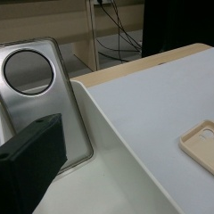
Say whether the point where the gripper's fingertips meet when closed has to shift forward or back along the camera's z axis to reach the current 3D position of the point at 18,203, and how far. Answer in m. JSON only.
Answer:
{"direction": "back", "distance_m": 0.044}

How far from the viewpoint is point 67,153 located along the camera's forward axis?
10.36 inches

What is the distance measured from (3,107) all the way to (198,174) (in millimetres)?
248

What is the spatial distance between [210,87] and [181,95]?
0.08 metres

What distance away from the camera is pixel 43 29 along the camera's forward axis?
1.51m

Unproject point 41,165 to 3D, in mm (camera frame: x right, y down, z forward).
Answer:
(-25, 22, 79)

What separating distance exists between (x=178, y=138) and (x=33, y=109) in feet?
0.69

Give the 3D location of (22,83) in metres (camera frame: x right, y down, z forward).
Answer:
(-0.731, -0.209, 1.828)

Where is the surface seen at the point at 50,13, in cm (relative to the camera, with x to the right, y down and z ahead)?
(-40.1, -68.0, 146.1)

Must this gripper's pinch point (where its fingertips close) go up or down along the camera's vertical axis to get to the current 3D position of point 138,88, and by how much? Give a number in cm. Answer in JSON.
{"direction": "up", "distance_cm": 4.6}

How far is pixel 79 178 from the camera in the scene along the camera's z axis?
25.0cm

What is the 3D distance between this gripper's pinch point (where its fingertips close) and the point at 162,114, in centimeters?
24.2

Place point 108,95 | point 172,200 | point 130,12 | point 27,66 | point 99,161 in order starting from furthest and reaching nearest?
point 27,66 > point 130,12 > point 108,95 > point 99,161 > point 172,200

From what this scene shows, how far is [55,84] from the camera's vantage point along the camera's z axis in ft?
0.82

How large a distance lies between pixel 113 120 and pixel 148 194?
0.612 ft

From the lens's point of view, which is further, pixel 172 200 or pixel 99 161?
pixel 99 161

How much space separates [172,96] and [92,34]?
4.696 ft

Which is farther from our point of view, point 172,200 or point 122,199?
point 122,199

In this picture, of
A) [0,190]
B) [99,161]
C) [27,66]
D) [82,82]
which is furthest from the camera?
[27,66]

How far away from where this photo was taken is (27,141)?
0.07 meters

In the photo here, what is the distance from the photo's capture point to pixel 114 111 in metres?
0.36

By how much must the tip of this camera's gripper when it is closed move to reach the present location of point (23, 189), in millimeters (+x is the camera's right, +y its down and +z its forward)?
(-55, 21, -42)

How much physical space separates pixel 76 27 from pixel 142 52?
1.878 ft

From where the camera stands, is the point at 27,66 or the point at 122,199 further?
the point at 27,66

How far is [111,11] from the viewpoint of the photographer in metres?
1.60

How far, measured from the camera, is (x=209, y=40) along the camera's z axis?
47.60 inches

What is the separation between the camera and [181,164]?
253 millimetres
